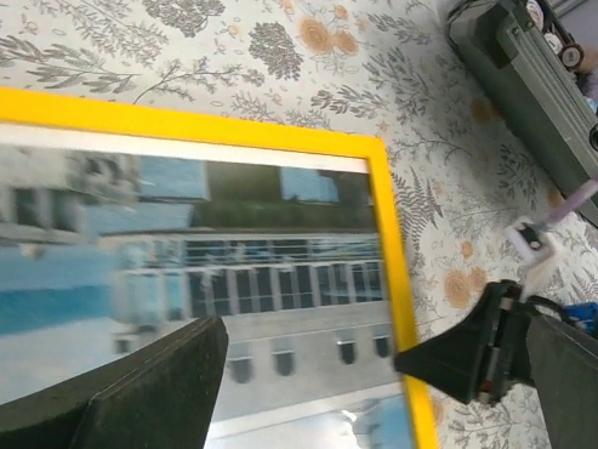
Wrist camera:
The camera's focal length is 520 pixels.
> How far does the camera sit from pixel (x=280, y=375) (centimeters)?
41.1 centimetres
> Could you estimate how far pixel (x=107, y=215) is from the camera (centimeters)?
38.5 centimetres
> How far back is pixel (x=590, y=311) relative to pixel (x=61, y=295), as seen by the camera (centimeters)?
26.8 centimetres
> When you look at this picture and think about how far things are from the camera, which would you say is nearer, pixel (x=282, y=191) or pixel (x=465, y=227)?
pixel (x=282, y=191)
